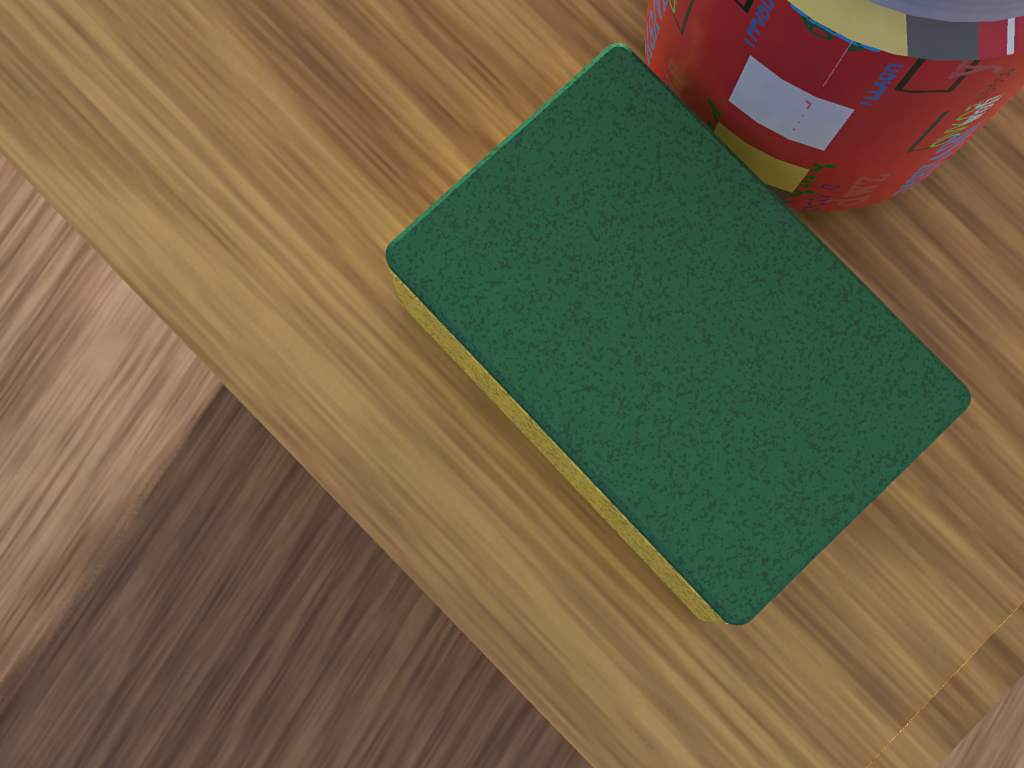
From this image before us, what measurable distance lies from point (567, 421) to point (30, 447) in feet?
2.190

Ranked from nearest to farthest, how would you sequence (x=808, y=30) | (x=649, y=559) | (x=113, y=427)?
(x=808, y=30), (x=649, y=559), (x=113, y=427)

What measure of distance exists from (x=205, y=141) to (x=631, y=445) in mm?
113

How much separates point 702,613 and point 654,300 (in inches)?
2.36

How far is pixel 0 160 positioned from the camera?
85.9cm

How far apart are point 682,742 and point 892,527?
59mm

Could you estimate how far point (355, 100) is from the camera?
28.6 centimetres

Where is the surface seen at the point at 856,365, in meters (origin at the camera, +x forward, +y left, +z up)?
(0.240, -0.060, 0.003)

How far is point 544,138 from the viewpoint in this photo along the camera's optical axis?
0.804 feet

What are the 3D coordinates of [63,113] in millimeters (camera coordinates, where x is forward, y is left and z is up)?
(285, 92, 56)

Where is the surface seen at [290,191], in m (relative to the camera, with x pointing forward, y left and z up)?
(0.283, 0.045, 0.039)

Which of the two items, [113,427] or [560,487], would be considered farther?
[113,427]

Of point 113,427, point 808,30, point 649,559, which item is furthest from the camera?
point 113,427

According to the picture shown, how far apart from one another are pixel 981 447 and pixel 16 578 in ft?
2.220

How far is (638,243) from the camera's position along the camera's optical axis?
24.2 centimetres

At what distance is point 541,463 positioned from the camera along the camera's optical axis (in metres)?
0.275

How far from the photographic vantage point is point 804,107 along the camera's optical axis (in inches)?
8.94

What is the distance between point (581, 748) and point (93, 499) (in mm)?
621

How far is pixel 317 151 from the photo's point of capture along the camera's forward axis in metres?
0.284

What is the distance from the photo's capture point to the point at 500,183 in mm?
244

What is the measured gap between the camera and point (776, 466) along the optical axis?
23.7cm

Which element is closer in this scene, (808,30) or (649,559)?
(808,30)
